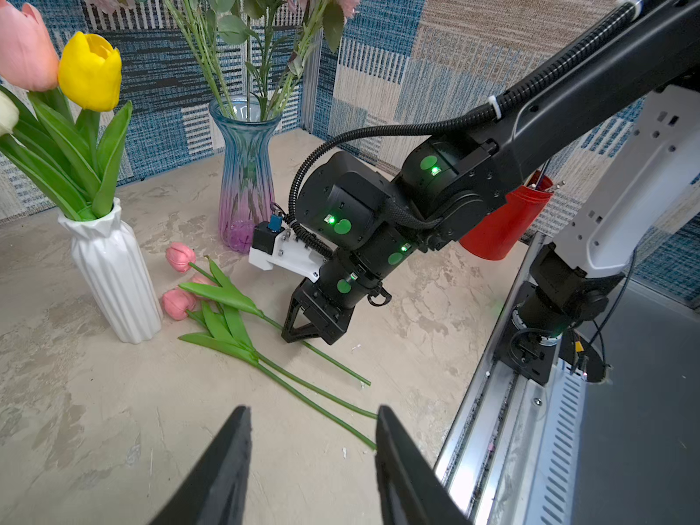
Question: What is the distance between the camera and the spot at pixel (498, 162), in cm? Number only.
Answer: 24

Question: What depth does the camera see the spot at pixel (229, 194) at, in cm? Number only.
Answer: 44

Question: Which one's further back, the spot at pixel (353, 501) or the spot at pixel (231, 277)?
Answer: spot at pixel (231, 277)

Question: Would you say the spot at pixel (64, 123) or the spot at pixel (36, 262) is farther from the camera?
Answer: spot at pixel (36, 262)

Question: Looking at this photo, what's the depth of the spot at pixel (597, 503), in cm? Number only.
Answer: 37

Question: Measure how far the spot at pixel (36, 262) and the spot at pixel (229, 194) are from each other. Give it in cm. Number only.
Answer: 31

